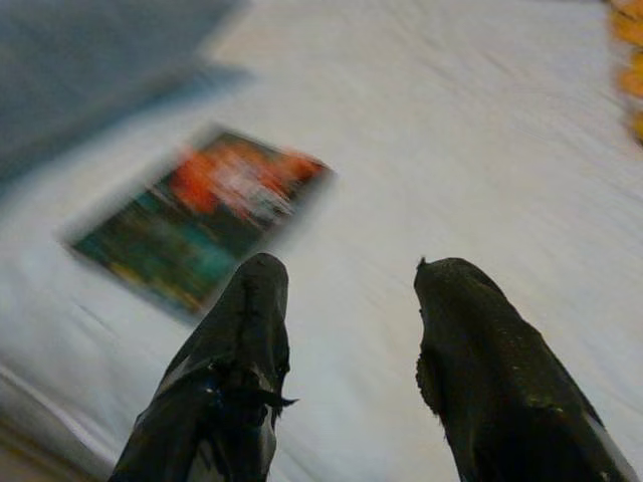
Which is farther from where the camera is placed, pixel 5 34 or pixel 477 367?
pixel 5 34

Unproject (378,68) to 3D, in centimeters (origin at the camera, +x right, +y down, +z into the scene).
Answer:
(8.7, -25.5, 60.6)

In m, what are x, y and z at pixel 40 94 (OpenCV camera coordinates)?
(-0.198, -0.100, 0.280)

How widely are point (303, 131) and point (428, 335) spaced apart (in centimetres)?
39.9

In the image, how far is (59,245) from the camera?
12.32 inches

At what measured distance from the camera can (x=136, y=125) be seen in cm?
41.3

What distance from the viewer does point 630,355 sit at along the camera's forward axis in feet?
1.036

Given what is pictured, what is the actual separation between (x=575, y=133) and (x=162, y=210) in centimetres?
55.0

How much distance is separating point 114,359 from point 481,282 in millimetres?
272

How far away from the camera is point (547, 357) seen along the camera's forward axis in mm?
63

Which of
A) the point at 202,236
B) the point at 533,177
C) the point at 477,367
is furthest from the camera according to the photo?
the point at 533,177

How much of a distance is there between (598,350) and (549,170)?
0.803ft

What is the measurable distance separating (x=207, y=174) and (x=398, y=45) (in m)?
0.471

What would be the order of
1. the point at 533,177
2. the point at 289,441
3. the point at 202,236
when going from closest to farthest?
the point at 289,441 → the point at 202,236 → the point at 533,177

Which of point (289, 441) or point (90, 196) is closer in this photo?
point (289, 441)

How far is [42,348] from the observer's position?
0.281 m

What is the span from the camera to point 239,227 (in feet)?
1.091

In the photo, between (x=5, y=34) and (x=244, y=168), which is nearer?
(x=5, y=34)

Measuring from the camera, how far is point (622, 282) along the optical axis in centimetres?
36.8

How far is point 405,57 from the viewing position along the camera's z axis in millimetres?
649

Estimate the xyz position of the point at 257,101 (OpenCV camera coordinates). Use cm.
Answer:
(-7.7, -16.4, 48.6)

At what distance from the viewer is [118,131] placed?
0.401 metres

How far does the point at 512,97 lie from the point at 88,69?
0.564 meters
